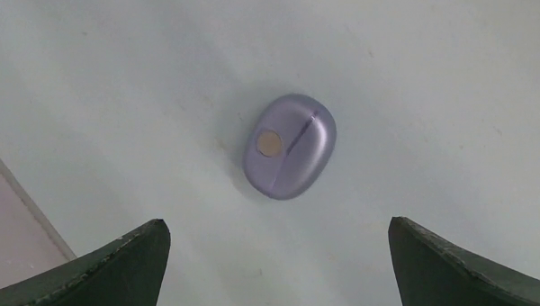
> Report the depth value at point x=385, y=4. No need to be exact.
21 cm.
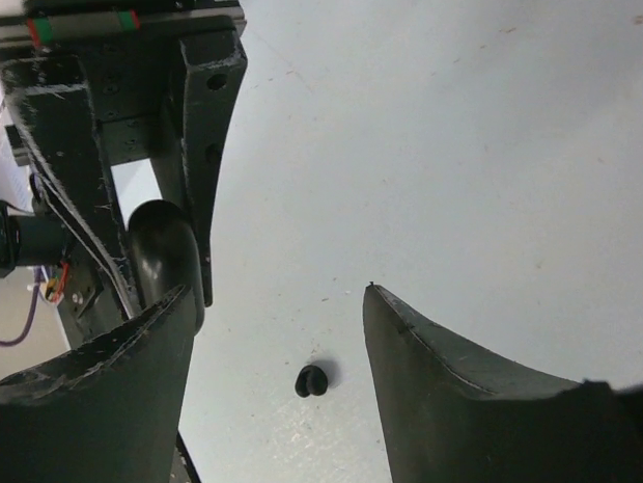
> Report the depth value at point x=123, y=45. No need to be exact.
13 cm.
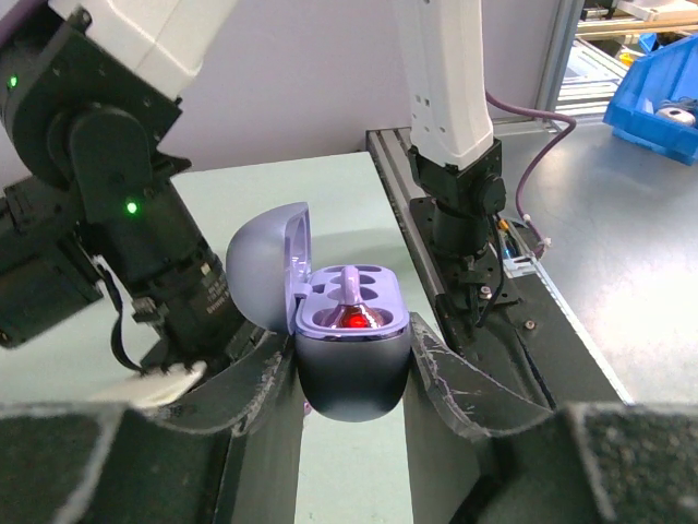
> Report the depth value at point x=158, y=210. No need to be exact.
26 cm.
